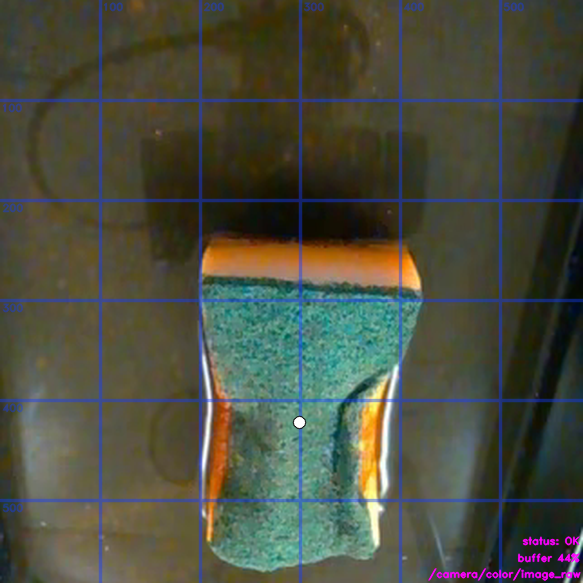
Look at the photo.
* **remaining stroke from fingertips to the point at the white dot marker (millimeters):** 54
